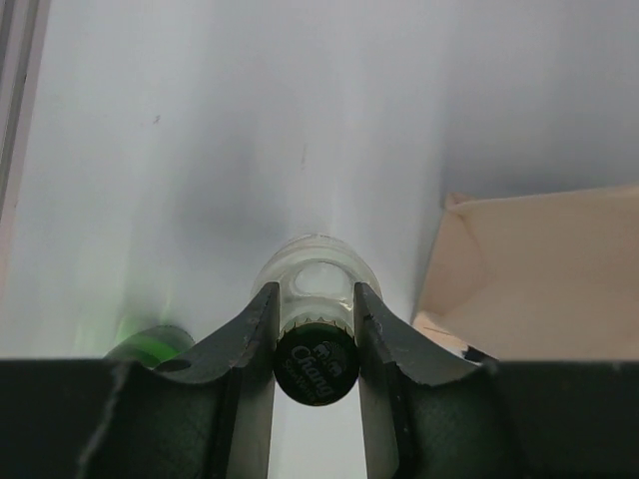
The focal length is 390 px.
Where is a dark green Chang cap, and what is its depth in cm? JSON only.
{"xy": [316, 359], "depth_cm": 11.8}
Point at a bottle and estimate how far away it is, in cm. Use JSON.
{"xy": [316, 269], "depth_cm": 17.0}
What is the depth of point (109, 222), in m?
0.351
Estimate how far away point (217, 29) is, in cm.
36.7
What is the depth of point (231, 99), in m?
0.368
